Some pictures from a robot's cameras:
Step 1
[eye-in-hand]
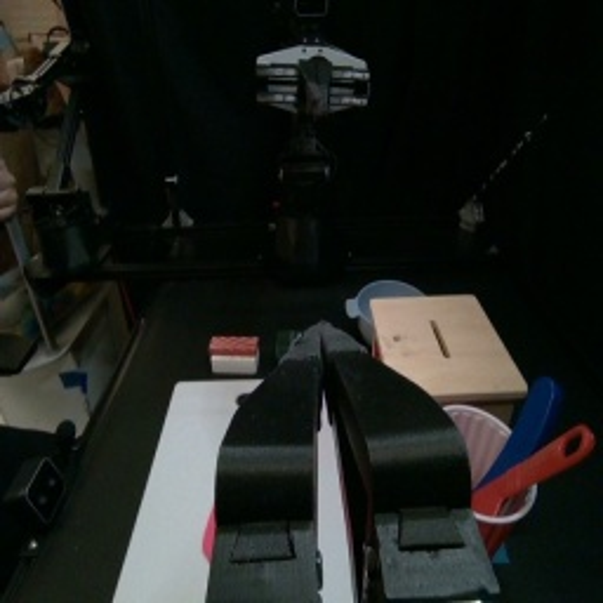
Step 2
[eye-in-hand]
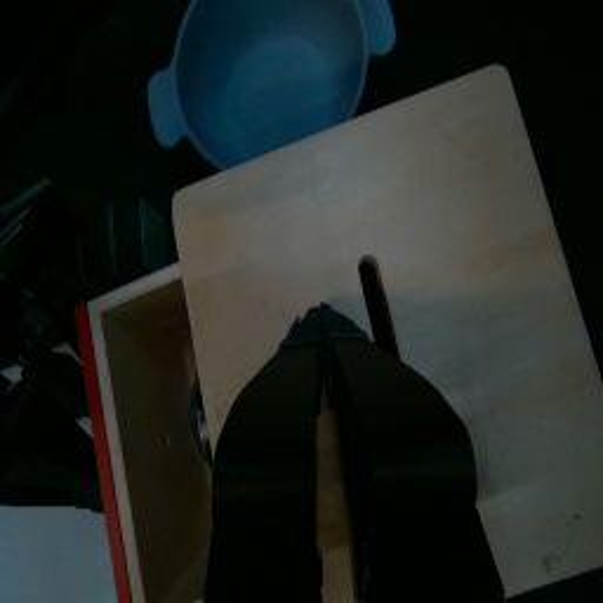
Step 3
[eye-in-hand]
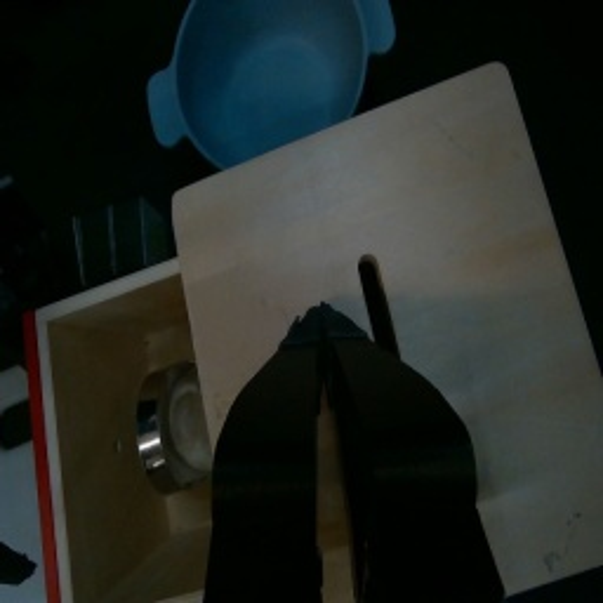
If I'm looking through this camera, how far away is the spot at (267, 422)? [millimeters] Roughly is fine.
The estimated depth of the spot at (267, 422) from the camera is 80 millimetres.
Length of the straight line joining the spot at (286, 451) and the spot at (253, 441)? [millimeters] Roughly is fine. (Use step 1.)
The direct distance between the spot at (286, 451) and the spot at (253, 441) works out to 7 millimetres.
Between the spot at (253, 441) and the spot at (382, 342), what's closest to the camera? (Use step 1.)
Of the spot at (253, 441) and the spot at (382, 342), the one in front from the camera's view is the spot at (253, 441).
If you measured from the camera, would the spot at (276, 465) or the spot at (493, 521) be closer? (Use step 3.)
Of the spot at (493, 521) and the spot at (276, 465), the one nearer the lens is the spot at (276, 465).
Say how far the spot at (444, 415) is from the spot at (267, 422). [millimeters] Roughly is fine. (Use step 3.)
In the real scene, the spot at (444, 415) and the spot at (267, 422) are separated by 38 millimetres, point to point.
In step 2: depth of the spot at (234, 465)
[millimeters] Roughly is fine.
The depth of the spot at (234, 465) is 72 millimetres.
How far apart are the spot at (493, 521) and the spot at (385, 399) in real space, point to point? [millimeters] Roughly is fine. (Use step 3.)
The Euclidean distance from the spot at (493, 521) to the spot at (385, 399) measures 76 millimetres.
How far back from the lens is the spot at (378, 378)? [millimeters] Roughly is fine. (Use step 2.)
Looking through the camera, the spot at (378, 378) is about 96 millimetres away.
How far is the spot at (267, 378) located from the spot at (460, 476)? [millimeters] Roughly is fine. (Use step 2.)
In the real scene, the spot at (267, 378) and the spot at (460, 476) are separated by 49 millimetres, point to point.
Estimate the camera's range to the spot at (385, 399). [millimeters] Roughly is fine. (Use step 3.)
The distance from the camera to the spot at (385, 399) is 87 millimetres.
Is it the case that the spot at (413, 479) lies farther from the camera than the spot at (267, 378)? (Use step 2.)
no
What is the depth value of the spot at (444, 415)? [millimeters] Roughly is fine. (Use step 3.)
Seen from the camera, the spot at (444, 415) lies at a depth of 79 millimetres.
